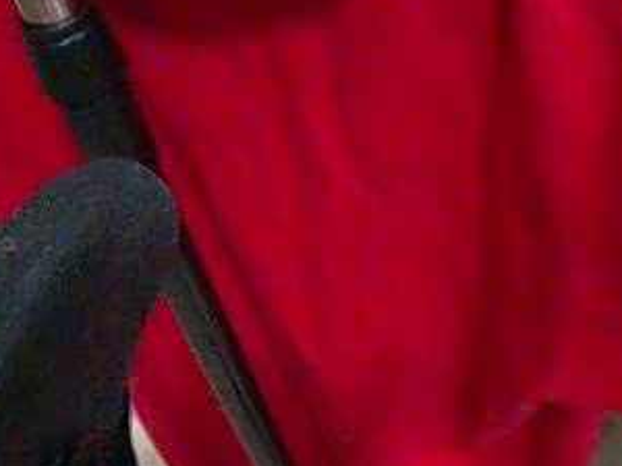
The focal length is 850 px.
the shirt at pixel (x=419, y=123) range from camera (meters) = 0.292
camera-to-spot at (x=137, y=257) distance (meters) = 0.091
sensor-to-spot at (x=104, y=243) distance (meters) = 0.083
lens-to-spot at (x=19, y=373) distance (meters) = 0.069
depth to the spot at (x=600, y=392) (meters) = 0.340
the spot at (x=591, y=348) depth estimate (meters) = 0.326
